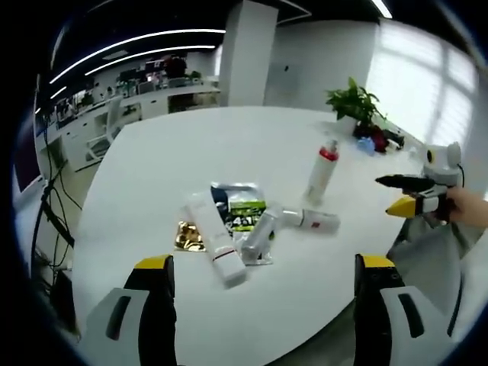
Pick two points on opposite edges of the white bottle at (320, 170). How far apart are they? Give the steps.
True size ~ 4.1 cm
Edges: (313, 168), (332, 174)
Apparent size = sqrt((332 - 313)**2 + (174 - 168)**2) = 20 px
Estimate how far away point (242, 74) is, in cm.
222.0
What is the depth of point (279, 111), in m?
1.089
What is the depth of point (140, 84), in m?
2.295
